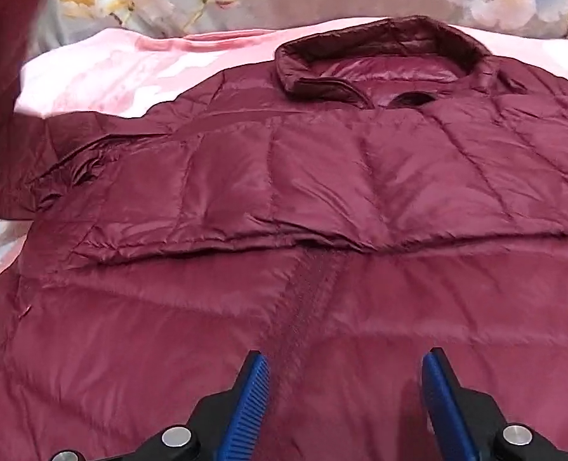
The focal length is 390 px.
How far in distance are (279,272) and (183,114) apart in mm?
275

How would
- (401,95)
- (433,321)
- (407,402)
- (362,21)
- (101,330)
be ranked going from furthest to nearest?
(362,21) > (401,95) > (101,330) > (433,321) > (407,402)

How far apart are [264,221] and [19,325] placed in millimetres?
177

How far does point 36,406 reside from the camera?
0.152m

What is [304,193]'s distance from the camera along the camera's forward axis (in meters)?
0.229

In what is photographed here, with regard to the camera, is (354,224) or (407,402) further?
(354,224)

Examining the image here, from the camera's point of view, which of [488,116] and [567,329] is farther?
[488,116]

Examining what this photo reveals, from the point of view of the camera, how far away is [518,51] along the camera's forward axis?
430 millimetres

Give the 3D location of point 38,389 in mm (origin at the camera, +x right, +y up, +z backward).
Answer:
(-130, -76, -162)

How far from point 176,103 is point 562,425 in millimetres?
456

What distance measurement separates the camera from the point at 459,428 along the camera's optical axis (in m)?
0.074

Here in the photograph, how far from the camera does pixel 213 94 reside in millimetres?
422

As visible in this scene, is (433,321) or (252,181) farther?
(252,181)

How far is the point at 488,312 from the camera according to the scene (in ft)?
0.502

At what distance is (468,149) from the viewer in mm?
239

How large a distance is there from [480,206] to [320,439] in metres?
0.152

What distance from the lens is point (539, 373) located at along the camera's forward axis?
123 mm

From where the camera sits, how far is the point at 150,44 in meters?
0.641

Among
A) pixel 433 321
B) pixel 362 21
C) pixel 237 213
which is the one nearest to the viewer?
pixel 433 321

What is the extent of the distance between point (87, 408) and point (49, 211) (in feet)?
0.692

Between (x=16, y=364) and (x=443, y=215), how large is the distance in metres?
0.260

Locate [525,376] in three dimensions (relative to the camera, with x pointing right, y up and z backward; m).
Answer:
(0.092, -0.056, -0.124)

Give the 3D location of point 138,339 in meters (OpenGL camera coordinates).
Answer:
(-0.072, -0.051, -0.177)
